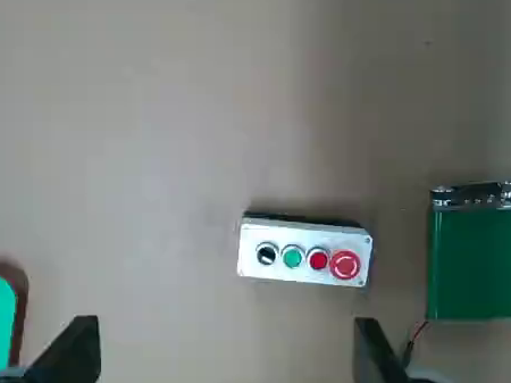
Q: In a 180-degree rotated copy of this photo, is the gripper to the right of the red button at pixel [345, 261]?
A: yes
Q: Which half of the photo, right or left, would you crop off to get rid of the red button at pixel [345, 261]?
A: right
